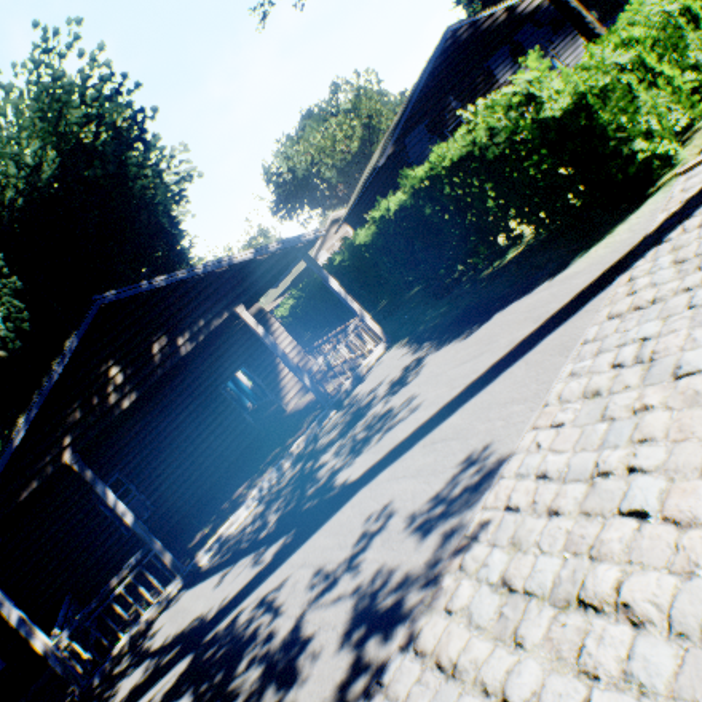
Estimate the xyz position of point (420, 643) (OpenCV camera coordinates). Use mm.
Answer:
(535, 2347, 4516)

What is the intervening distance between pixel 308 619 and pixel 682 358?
4710 mm

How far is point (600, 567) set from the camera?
147 inches

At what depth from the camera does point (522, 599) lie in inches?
159

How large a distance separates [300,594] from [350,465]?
106 inches

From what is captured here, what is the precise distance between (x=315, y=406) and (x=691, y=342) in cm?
1110

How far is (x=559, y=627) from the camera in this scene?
3.61 m

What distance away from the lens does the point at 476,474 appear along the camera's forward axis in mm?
5911

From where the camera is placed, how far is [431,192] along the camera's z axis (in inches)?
462

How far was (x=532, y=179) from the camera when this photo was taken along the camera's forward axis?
30.7 feet

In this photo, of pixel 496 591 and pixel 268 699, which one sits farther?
pixel 268 699

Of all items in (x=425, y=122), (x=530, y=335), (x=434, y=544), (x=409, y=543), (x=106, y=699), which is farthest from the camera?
(x=425, y=122)

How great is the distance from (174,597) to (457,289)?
31.8ft

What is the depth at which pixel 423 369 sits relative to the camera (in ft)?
34.0

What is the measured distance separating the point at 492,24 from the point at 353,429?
20646 millimetres

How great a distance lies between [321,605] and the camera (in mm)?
6202

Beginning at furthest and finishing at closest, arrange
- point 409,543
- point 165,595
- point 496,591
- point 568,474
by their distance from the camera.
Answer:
point 165,595 → point 409,543 → point 568,474 → point 496,591

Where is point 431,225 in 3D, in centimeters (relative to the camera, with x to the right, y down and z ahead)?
(203, -326, 1307)

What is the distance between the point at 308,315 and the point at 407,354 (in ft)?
66.0

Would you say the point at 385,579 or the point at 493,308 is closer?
the point at 385,579

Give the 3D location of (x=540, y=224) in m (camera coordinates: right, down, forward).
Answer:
(3.53, -2.44, 9.83)

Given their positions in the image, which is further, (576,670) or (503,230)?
(503,230)

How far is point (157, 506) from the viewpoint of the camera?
612 inches
